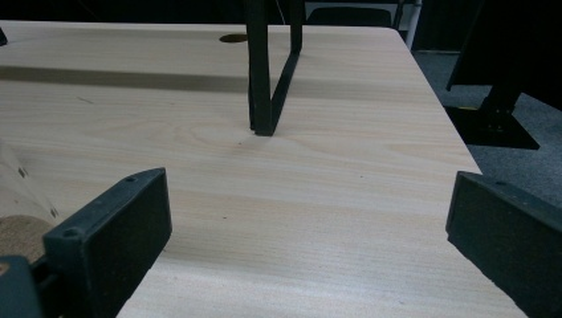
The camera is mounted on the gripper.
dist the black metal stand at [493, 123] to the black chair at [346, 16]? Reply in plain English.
Straight line: 854 mm.

